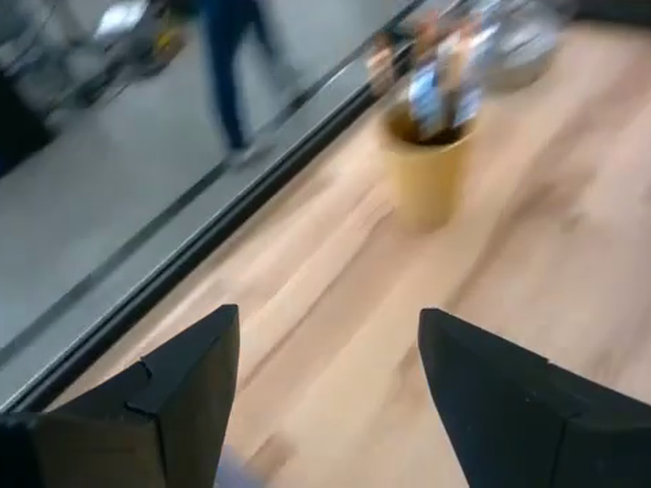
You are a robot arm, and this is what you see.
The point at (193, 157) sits 81.0 inches from the camera.
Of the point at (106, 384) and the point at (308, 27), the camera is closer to the point at (106, 384).
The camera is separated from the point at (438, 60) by 14.9 inches.
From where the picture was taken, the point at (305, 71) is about 91.6 inches away.
